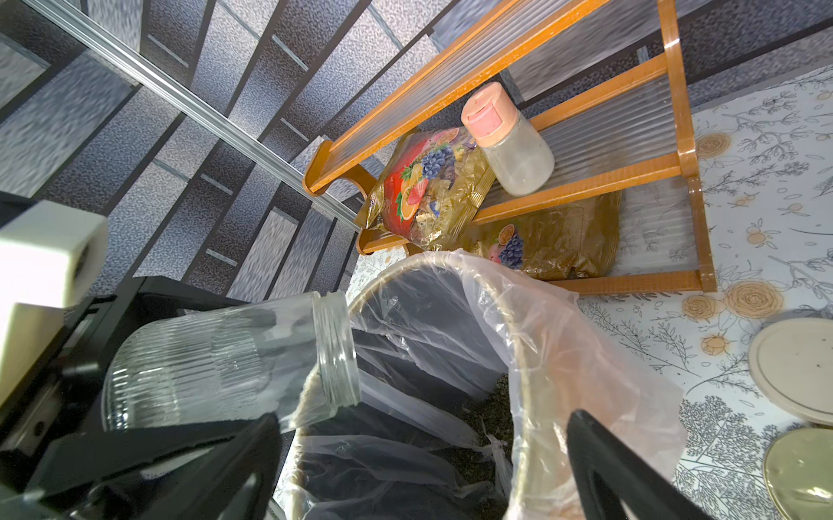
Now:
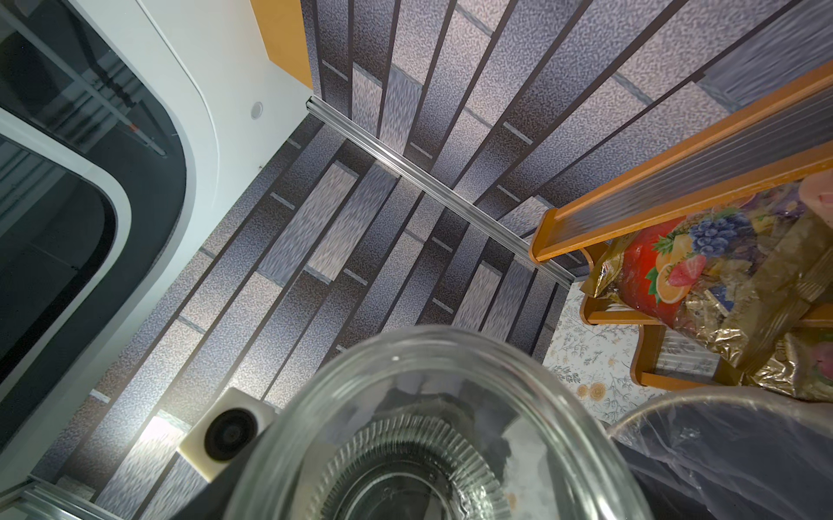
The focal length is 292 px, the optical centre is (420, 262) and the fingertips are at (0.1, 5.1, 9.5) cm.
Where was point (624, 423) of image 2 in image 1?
[352, 307]
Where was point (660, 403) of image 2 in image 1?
[374, 283]
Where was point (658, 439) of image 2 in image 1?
[373, 314]
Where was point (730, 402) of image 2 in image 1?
[411, 267]
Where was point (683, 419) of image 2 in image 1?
[388, 292]
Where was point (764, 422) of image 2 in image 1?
[430, 279]
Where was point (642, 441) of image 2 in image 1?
[362, 320]
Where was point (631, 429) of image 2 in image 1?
[356, 312]
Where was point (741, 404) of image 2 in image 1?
[416, 267]
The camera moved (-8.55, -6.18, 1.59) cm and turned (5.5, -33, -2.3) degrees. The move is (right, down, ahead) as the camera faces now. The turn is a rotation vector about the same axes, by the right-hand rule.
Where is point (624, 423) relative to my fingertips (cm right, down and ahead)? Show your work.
Match in image 1: (352, 307)
Lens distortion: small
Corrected for the turn = (352, 307) rotated by (-5.5, 33, 2.3) degrees = (524, 340)
Shift in x = 524 - 624 = -100 px
Pixels from centre = 524 - 420 = 104 px
Depth = (focal length * move right - pixels from centre * move ahead) / shift = (292 * (-8.55) - 104 * 1.59) / (-100) = (-2496.6 - 165.36) / (-100) = -2661.96 / (-100) = 26.6 cm
Right of the camera ~ 18.7 cm
Down from the camera ~ 13.7 cm
Offset = (right, down, depth) - fingertips = (18.7, 13.7, 26.6) - (0.1, 5.1, 9.5) = (18.6, 8.6, 17.1) cm
If I closed now, would that point be between the fingertips? no
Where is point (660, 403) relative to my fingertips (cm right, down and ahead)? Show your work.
Match in image 1: (374, 283)
Lens distortion: small
Corrected for the turn = (374, 283) rotated by (-5.5, 33, 2.3) degrees = (549, 317)
Shift in x = 549 - 660 = -111 px
Pixels from centre = 549 - 420 = 129 px
Depth = (focal length * move right - pixels from centre * move ahead) / shift = (292 * (-8.55) - 129 * 1.59) / (-111) = (-2496.6 - 205.11) / (-111) = -2701.71 / (-111) = 24.3 cm
Right of the camera ~ 20.0 cm
Down from the camera ~ 11.0 cm
Offset = (right, down, depth) - fingertips = (20.0, 11.0, 24.3) - (0.1, 5.1, 9.5) = (19.9, 5.9, 14.8) cm
If I closed now, would that point be between the fingertips? no
